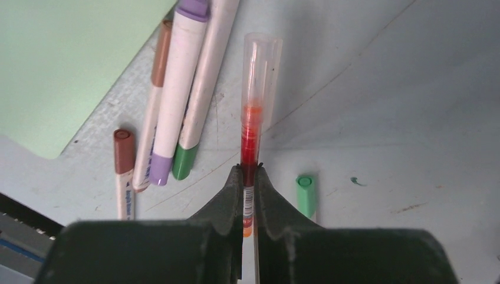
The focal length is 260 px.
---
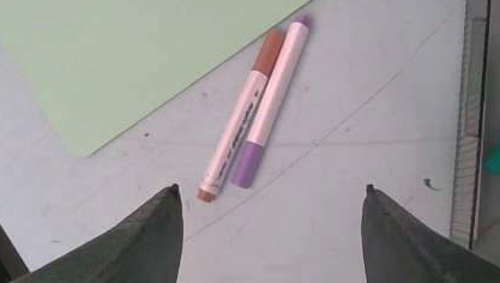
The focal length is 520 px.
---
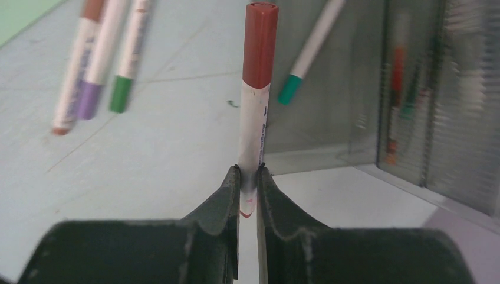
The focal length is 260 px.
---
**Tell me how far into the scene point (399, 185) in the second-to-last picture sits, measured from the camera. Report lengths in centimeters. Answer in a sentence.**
It's roughly 33.5 cm from the lens.

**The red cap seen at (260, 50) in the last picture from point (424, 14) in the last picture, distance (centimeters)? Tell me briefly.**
roughly 17.0 cm

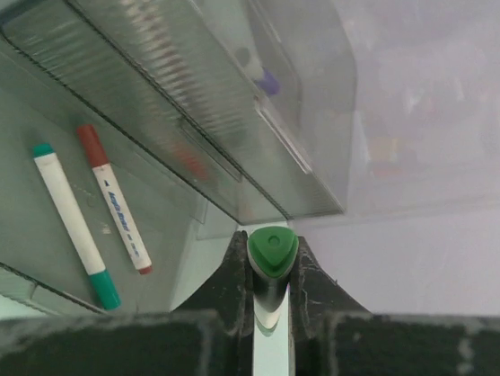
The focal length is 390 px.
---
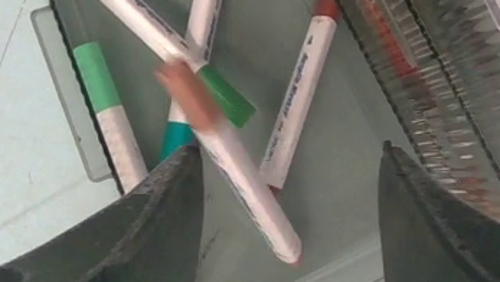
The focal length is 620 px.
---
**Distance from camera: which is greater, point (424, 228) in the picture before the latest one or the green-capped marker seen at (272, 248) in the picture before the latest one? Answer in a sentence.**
The farther one is point (424, 228) in the picture before the latest one.

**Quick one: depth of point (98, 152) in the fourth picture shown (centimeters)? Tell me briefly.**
Close to 29.0 cm.

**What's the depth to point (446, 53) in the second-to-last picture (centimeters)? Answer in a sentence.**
I'd estimate 50.8 cm.

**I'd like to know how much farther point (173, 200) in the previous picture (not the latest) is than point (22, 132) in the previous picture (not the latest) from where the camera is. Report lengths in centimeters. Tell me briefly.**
Something like 11.5 cm.

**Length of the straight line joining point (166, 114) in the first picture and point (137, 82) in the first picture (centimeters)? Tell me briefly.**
About 2.7 cm apart.

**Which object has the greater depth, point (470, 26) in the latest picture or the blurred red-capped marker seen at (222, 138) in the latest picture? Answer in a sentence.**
The blurred red-capped marker seen at (222, 138) in the latest picture lies farther out.

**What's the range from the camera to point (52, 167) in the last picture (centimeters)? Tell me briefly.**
Depth: 28.5 cm.

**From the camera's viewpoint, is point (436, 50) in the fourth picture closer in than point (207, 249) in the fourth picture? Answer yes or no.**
no

